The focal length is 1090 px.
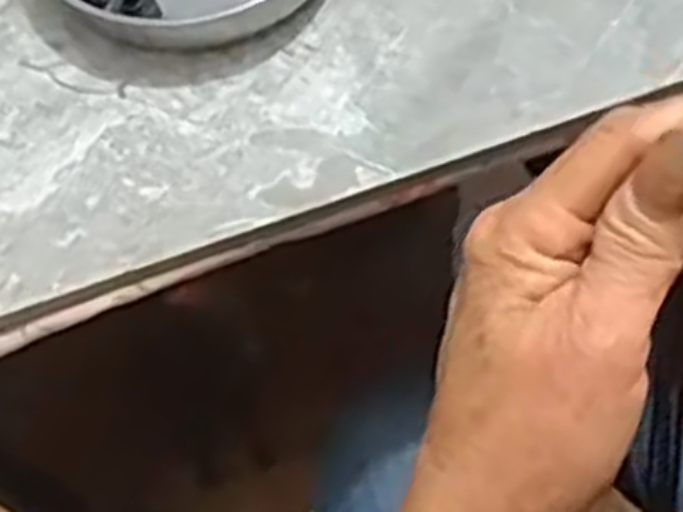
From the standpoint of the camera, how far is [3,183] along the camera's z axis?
44.9cm

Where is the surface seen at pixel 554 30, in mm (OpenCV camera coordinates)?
(92, -98, 459)

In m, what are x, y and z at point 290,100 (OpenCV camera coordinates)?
(-0.020, -0.066, 0.454)

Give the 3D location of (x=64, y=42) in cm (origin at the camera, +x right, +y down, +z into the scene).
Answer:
(-11.8, -9.3, 47.8)

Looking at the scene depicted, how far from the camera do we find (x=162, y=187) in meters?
0.44

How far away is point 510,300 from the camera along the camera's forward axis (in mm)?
269

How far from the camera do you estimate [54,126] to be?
460 millimetres

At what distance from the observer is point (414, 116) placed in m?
0.45

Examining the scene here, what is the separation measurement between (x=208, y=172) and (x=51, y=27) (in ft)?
0.35

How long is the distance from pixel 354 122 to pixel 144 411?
0.70 meters

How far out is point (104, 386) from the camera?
1080mm

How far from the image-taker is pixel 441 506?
268 millimetres

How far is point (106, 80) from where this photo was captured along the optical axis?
0.47 meters

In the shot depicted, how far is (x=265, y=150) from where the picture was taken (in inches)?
17.49

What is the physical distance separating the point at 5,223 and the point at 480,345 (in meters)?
0.24
